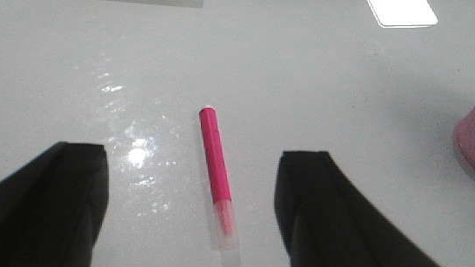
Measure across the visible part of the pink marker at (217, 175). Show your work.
Actual size ≈ 12.7 cm
Edges: (206, 107), (229, 249)
Size in the image = sqrt((229 - 206)^2 + (249 - 107)^2) = 144 px
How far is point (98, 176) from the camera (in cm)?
10.2
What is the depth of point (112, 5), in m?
0.516
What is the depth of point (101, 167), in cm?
10.4
